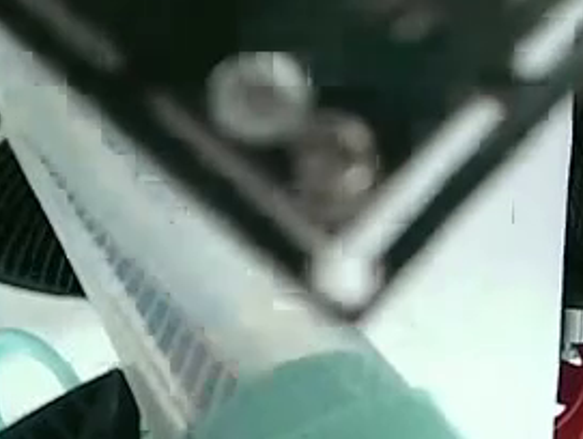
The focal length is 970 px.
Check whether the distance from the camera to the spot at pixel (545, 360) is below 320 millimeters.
no

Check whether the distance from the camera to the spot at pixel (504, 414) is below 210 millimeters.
no

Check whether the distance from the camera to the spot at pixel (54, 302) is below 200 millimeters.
no

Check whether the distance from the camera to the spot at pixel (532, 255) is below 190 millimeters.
no

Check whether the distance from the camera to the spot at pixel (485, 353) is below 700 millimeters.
yes

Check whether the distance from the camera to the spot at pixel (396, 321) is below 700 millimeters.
yes

